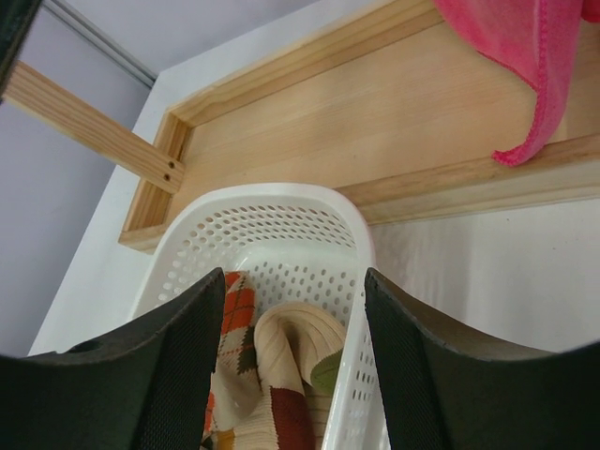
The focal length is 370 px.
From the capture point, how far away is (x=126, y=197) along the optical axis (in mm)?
663

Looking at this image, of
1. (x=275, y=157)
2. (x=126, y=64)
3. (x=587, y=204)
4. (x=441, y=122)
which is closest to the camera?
(x=587, y=204)

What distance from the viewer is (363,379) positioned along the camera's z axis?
0.223m

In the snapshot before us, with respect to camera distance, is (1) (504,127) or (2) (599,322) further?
(1) (504,127)

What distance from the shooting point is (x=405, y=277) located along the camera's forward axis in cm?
29.2

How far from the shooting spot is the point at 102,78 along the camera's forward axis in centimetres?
80.2

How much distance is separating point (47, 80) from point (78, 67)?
41.6cm

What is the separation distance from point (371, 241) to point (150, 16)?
2.324 ft

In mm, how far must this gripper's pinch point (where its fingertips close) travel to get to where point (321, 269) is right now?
193

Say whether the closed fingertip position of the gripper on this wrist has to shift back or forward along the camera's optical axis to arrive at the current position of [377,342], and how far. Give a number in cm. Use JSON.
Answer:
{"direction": "back", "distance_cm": 2.5}

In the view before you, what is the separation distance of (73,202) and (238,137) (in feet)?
1.519

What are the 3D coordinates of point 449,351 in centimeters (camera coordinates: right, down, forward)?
(2.9, 2.4, 6.9)

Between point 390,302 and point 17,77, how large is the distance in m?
0.482

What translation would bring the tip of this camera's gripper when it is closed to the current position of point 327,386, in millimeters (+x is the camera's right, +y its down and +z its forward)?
(22, 92, 106)

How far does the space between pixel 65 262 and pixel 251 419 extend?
0.657 metres

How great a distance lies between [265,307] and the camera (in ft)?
1.182

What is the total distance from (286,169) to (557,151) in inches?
10.59

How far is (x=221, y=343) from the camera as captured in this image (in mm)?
285

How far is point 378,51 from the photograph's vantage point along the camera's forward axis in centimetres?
41.4

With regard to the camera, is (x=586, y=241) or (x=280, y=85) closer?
(x=586, y=241)

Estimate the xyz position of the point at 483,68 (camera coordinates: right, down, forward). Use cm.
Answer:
(16.5, -14.0, 32.3)

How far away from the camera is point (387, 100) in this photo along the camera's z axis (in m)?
0.375

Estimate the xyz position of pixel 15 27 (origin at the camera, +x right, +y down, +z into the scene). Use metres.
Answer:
(-0.105, -0.074, 0.135)

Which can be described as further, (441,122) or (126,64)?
(126,64)

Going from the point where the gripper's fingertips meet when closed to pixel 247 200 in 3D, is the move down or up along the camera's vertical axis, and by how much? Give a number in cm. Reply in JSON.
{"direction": "up", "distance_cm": 4.3}

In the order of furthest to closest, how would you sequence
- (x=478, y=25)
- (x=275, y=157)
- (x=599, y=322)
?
(x=275, y=157), (x=478, y=25), (x=599, y=322)

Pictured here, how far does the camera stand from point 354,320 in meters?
0.210
